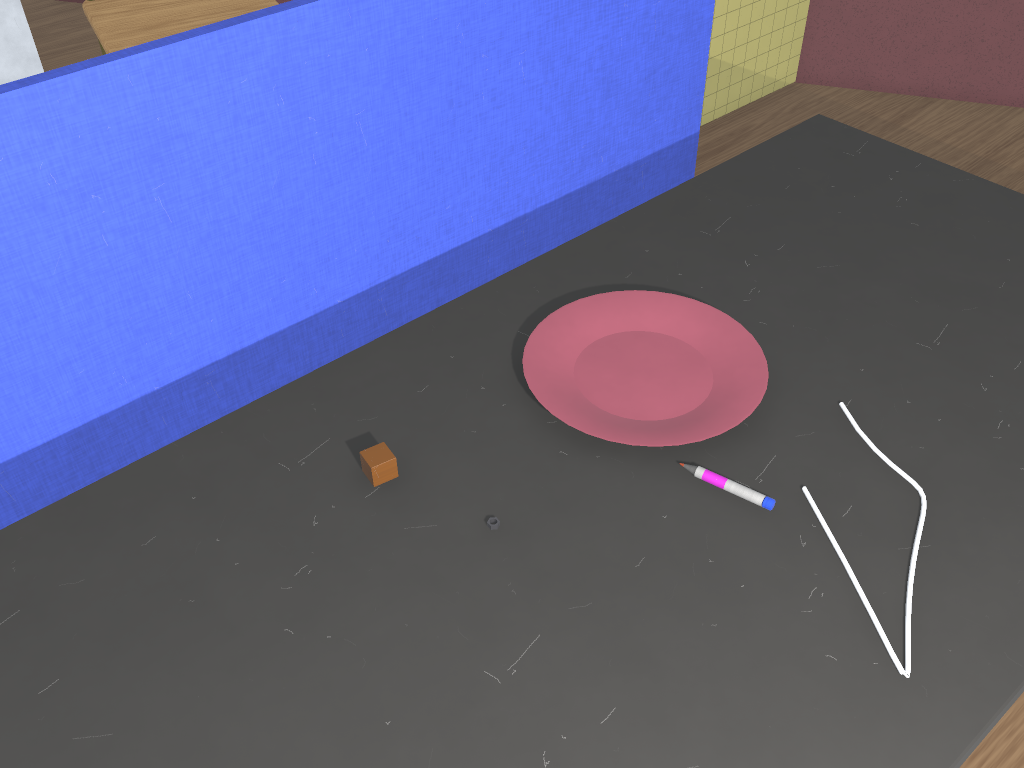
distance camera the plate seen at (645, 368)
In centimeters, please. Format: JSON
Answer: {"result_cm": 100.5}
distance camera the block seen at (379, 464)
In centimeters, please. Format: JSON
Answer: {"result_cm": 87.9}
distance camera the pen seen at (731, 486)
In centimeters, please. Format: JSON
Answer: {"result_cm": 87.4}
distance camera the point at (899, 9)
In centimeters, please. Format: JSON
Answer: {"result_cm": 294.6}
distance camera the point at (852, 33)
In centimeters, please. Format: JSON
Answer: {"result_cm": 302.9}
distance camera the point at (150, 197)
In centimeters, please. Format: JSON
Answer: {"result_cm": 104.3}
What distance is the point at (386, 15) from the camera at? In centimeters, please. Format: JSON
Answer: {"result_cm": 112.7}
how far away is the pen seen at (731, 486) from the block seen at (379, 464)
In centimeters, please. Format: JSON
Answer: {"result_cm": 31.0}
